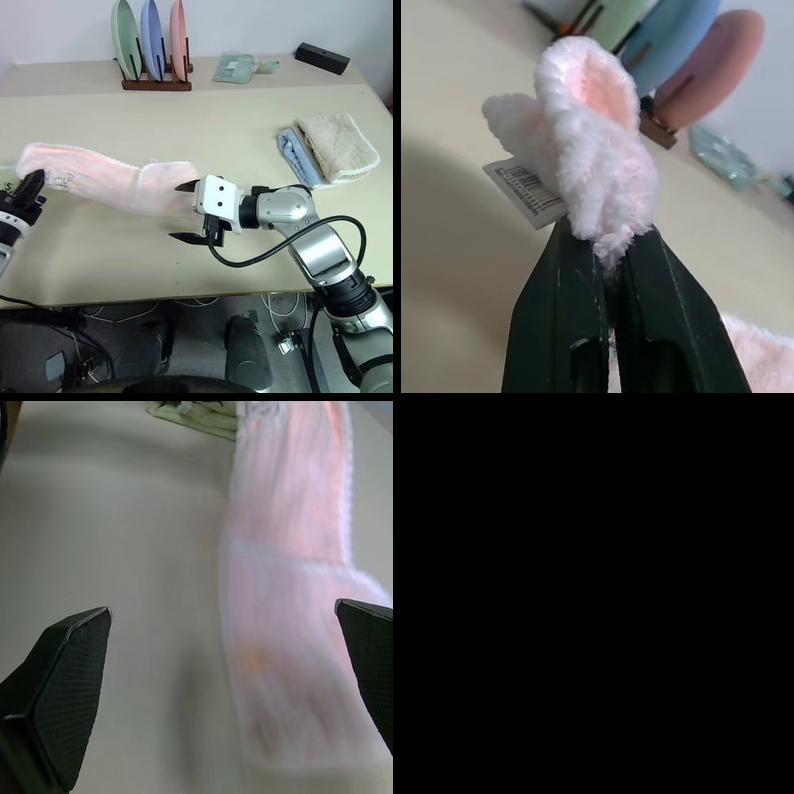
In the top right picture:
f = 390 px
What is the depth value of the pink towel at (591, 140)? 8.1 centimetres.
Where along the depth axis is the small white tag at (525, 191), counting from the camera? 9.9 centimetres.
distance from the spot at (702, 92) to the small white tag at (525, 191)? 42.9 centimetres.
